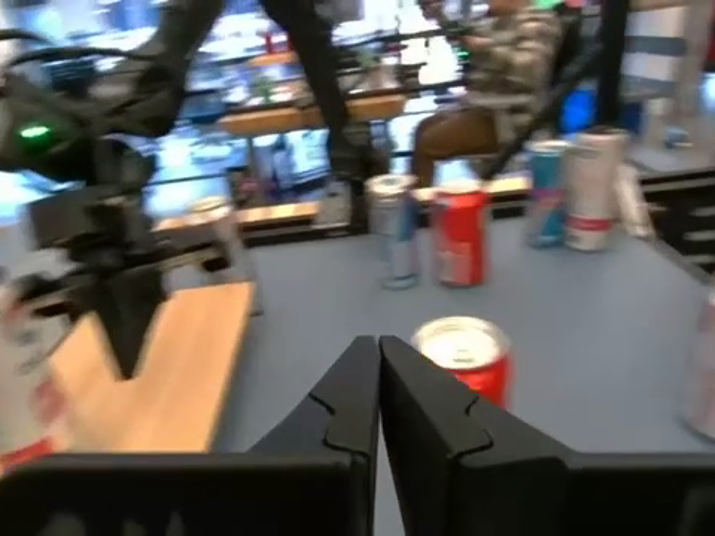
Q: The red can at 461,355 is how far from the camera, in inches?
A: Around 11.6 inches.
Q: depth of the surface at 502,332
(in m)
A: About 0.515 meters from the camera.
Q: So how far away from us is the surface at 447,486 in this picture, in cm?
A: Approximately 6.1 centimeters.
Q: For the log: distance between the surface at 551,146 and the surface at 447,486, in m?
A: ~0.642 meters
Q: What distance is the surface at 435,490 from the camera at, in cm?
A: I'd estimate 6.6 centimeters.
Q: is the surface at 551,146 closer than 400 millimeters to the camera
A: No
